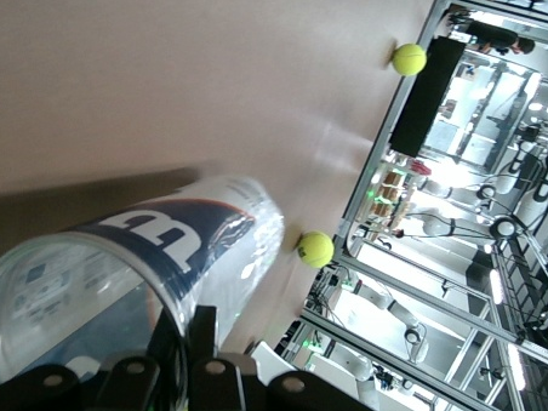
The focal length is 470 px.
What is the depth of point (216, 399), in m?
0.107
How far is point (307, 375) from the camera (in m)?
0.114
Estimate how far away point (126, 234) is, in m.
0.157
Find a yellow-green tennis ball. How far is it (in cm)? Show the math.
Location: (409, 58)
Endpoints: (409, 44), (409, 75)
Size in pixels = 75 - 44 = 31 px
True size ≈ 6.5 cm
Distance = focal length · true size / size in pixels = 470 · 6.5 / 31 = 98.5 cm
